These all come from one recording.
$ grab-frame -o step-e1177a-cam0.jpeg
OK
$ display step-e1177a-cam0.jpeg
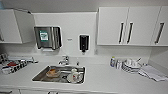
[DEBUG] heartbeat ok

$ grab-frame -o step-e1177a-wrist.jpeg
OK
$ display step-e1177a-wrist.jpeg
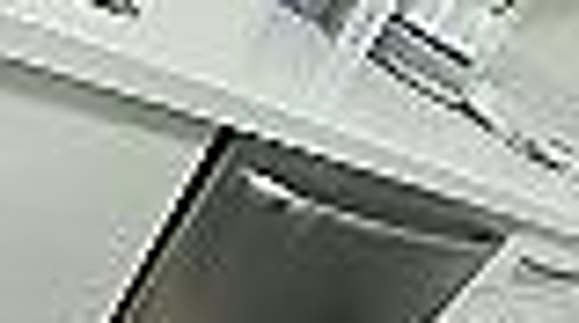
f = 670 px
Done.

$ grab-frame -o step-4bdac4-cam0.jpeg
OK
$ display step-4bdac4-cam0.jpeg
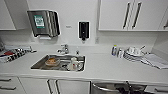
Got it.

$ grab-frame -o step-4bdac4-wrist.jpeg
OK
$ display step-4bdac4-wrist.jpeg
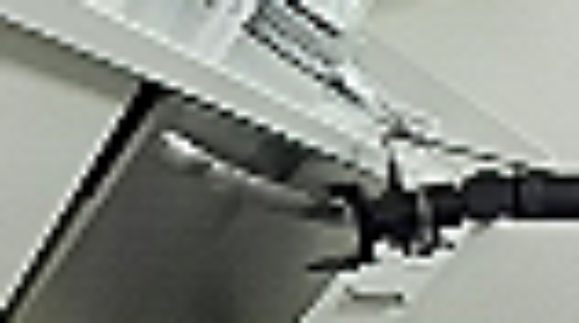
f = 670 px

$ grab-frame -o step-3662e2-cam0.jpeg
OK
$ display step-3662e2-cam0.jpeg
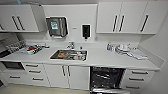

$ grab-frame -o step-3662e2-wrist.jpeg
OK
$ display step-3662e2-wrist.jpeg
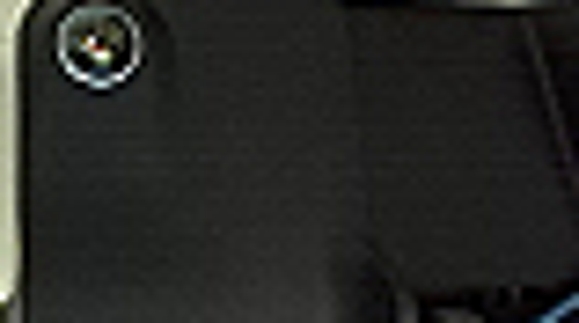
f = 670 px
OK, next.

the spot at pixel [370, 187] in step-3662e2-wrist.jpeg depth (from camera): 482 mm.
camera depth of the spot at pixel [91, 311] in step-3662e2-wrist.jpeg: 393 mm.
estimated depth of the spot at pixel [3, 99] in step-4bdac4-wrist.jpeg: 571 mm.
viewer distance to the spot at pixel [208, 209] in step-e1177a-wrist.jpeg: 787 mm.
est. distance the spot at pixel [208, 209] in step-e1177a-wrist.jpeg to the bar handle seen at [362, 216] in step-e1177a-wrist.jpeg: 244 mm.
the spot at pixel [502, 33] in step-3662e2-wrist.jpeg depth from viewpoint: 573 mm.
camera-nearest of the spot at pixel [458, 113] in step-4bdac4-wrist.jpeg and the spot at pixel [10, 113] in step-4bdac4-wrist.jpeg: The spot at pixel [10, 113] in step-4bdac4-wrist.jpeg.
